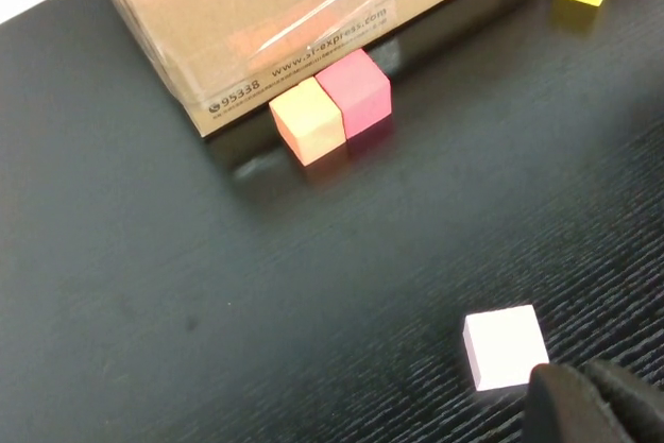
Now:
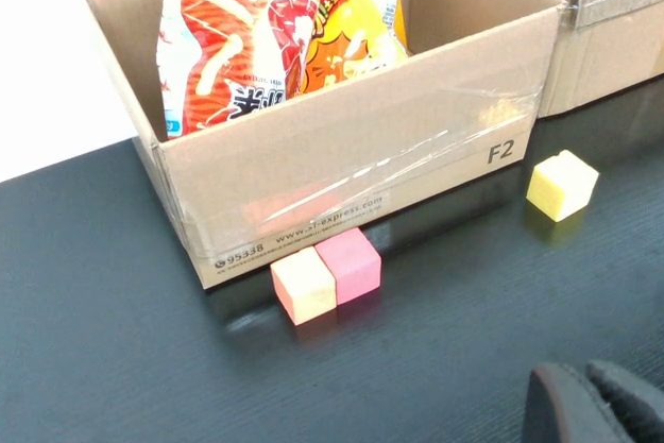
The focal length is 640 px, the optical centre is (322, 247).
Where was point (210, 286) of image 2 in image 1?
[208, 133]
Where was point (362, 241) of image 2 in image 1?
[368, 64]
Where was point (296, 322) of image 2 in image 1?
[305, 162]
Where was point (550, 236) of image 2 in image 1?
[582, 32]
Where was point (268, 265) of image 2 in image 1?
[267, 103]
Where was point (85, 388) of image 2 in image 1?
[97, 252]
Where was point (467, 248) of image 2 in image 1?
[487, 57]
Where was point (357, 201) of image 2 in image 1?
[358, 17]
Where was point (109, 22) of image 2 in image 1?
out of view
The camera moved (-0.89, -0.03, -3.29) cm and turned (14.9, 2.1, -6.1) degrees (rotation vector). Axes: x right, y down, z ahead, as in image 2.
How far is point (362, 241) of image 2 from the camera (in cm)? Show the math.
Match in image 1: (368, 64)
Lens distortion: small
Corrected for the turn = (368, 64) rotated by (-14.9, -2.1, 6.1) degrees = (353, 240)
Parallax in x = 353 - 362 = -9 px, too small to triangulate
Depth ≈ 48.7 cm
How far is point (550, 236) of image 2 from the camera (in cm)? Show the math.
Match in image 1: (582, 32)
Lens distortion: small
Corrected for the turn = (582, 32) rotated by (-14.9, -2.1, 6.1) degrees = (556, 233)
Parallax in x = 556 - 550 = 6 px, too small to triangulate
Depth ≈ 52.8 cm
